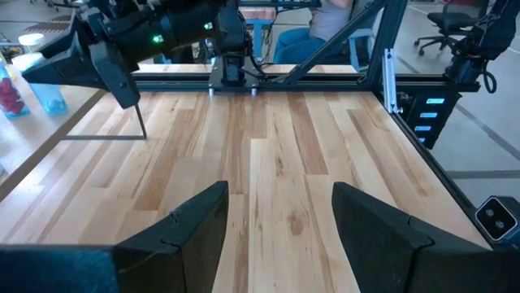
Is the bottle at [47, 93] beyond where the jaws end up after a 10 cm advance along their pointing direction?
yes

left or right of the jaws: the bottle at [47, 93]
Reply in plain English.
It's left for the bottle at [47, 93].

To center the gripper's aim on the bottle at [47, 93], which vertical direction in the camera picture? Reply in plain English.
Move the hand up.

